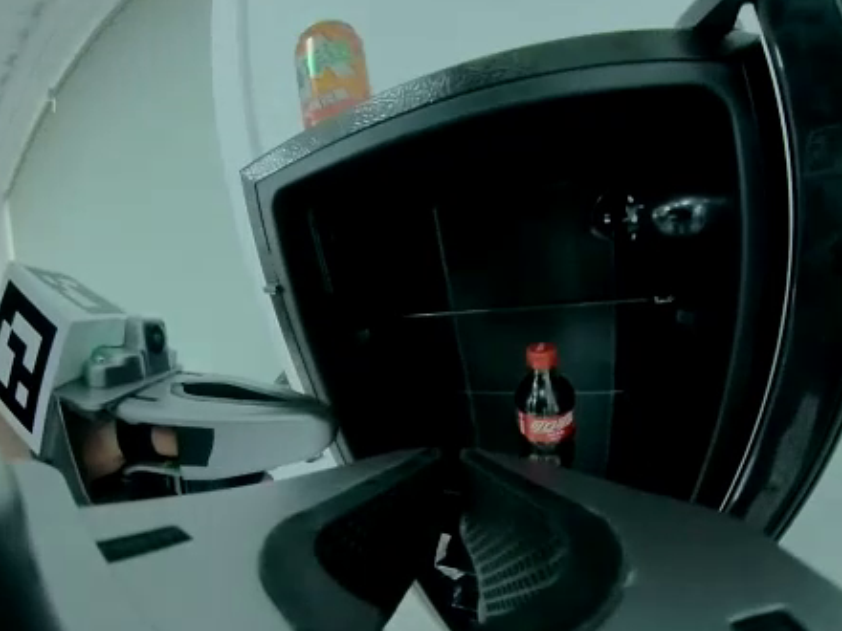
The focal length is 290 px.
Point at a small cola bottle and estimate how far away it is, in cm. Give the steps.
Location: (544, 404)
Edge pixels: (515, 403), (575, 403)
Size in the image = 575 − 515 = 60 px
Real size ≈ 6.0 cm
Depth = focal length × real size / size in the image = 290 × 6.0 / 60 = 29.0 cm
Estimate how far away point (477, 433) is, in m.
0.568
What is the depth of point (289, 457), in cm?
12.1
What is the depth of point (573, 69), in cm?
12.0
